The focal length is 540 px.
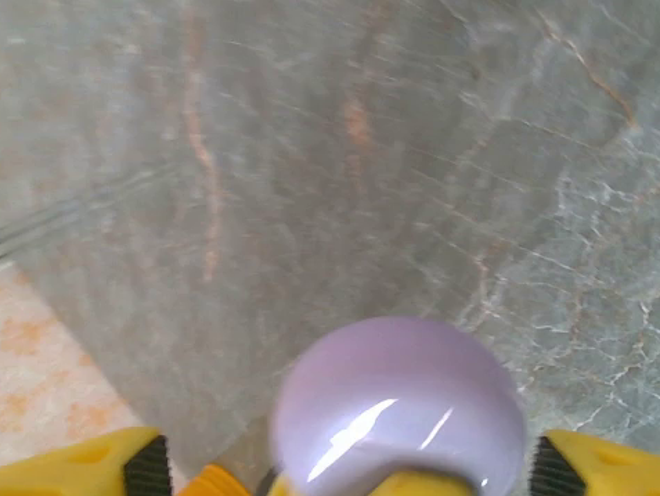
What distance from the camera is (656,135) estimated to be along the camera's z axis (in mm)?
148

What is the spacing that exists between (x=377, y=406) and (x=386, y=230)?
0.480 ft

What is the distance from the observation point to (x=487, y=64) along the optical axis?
0.171 metres

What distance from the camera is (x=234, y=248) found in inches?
12.66

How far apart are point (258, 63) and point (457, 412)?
190 millimetres

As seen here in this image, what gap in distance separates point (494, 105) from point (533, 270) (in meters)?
0.062

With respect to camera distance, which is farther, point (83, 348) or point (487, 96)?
point (83, 348)

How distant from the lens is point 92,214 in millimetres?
438

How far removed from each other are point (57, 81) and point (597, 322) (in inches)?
14.18

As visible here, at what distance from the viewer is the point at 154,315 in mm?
454

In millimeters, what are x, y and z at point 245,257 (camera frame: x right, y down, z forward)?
(-49, 5, 319)

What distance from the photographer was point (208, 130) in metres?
0.285

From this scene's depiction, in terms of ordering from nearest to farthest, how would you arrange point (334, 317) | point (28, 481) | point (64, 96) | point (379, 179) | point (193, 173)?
point (28, 481)
point (379, 179)
point (334, 317)
point (193, 173)
point (64, 96)

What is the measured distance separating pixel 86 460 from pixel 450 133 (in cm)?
15.4

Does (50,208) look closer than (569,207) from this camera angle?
No

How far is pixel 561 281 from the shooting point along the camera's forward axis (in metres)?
0.190

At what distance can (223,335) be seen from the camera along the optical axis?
1.268 feet

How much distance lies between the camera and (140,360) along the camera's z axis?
1.750ft

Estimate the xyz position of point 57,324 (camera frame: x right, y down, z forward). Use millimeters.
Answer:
(-363, 102, 731)

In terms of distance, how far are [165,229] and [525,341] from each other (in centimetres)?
24.9

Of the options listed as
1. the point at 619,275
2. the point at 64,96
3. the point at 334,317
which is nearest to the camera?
the point at 619,275

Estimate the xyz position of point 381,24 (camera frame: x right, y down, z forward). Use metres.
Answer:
(0.018, -0.078, 0.189)

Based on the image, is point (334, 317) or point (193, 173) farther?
point (193, 173)
